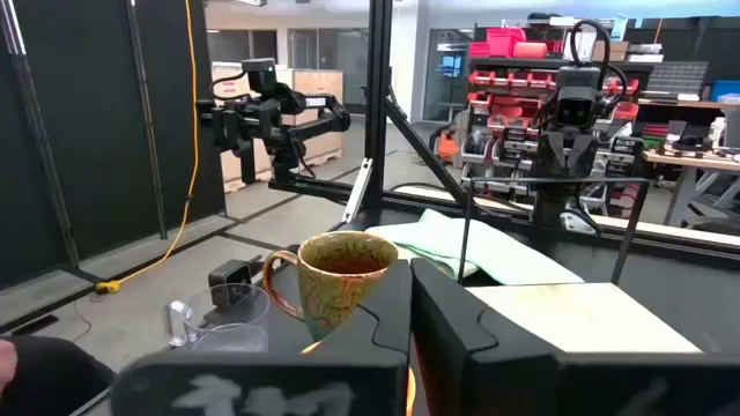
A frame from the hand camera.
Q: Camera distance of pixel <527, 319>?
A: about 1.2 feet
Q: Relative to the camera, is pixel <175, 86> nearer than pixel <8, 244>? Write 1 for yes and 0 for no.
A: 0
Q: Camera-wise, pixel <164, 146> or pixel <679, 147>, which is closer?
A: pixel <679, 147>
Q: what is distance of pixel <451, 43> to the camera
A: about 15.0 feet
